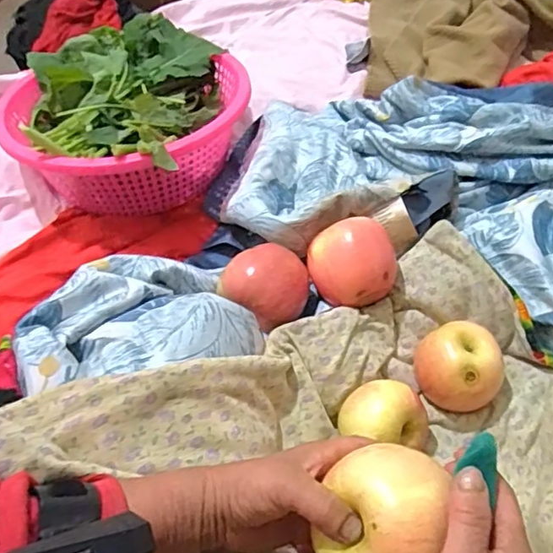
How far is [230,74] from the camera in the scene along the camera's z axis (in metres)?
0.788

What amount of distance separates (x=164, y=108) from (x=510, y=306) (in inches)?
18.79

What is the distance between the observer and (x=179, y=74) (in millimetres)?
756

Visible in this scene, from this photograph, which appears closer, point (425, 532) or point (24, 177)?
point (425, 532)

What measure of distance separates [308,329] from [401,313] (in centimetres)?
11.8

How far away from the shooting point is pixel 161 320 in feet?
1.629

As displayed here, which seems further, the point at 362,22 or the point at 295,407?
the point at 362,22

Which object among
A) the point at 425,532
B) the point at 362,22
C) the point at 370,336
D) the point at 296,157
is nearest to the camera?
the point at 425,532

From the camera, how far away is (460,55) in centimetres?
96.9

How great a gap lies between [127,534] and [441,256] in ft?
1.428

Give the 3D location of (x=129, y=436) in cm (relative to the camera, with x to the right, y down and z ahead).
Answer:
(-10.5, 11.5, 41.9)

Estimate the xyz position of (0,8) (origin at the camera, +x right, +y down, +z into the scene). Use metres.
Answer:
(-0.979, -0.950, 1.992)

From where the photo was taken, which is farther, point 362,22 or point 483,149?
point 362,22

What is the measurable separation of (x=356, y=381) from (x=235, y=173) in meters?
0.346

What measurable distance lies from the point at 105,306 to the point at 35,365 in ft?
0.304

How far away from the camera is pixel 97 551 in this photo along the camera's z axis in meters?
0.307

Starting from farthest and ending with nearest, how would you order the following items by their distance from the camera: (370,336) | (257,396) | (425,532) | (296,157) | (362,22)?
(362,22), (296,157), (370,336), (257,396), (425,532)

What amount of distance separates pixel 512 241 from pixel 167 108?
1.483ft

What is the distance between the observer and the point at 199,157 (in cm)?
68.5

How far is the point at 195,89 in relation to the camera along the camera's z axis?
0.780 metres

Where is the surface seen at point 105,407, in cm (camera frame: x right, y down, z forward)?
(-12.3, 9.4, 41.9)

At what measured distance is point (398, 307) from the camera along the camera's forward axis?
629 millimetres

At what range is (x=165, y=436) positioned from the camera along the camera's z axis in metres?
0.431
